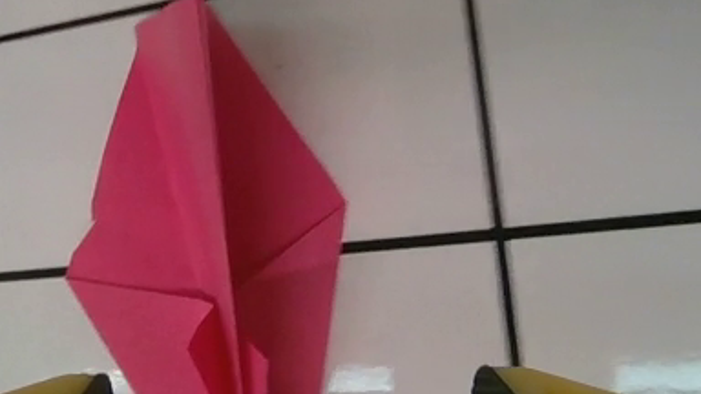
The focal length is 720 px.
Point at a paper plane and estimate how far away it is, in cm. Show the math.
Location: (214, 301)
Edge pixels: (69, 264), (334, 299)
Apparent size = √((334 − 69)² + (299 − 264)²) = 267 px
Physical size ≈ 9.2 cm
Distance = focal length × physical size ÷ apparent size = 720 × 9.2 ÷ 267 = 24.8 cm
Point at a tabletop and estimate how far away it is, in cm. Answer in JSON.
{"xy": [643, 62], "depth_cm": 22.0}
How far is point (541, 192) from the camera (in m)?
0.222
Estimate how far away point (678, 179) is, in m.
0.210
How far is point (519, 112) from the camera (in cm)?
22.9
